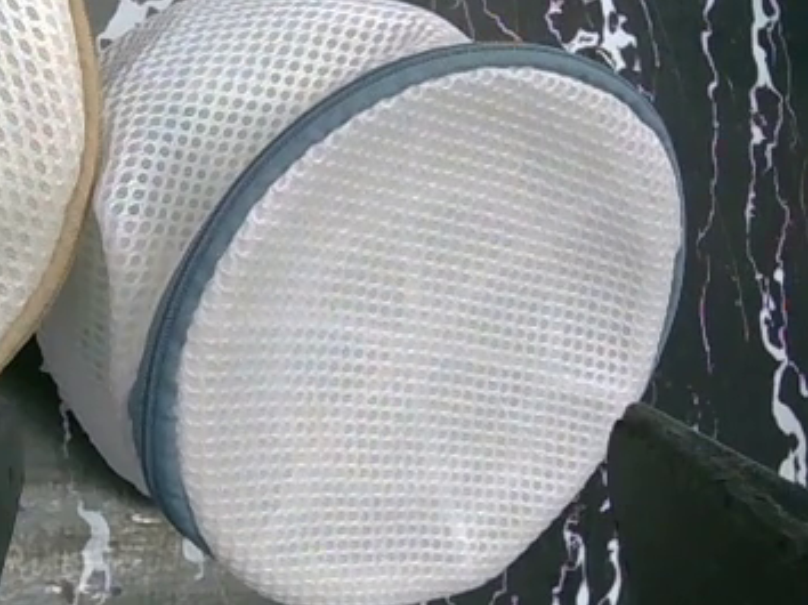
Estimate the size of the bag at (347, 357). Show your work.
Physical span ≈ 16.1 cm
Edge pixels: (292, 602), (427, 13)
Span in pixels = √((427 − 292)² + (602 − 13)²) = 604 px
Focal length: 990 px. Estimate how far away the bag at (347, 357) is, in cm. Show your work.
Distance from the camera = focal length × physical span ÷ span in pixels = 990 × 16.1 ÷ 604 = 26.4 cm
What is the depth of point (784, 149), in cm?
48.3
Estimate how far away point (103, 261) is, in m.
0.237
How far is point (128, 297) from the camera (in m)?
0.234
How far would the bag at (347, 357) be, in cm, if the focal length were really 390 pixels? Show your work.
Distance from the camera = focal length × physical span ÷ span in pixels = 390 × 16.1 ÷ 604 = 10.4 cm
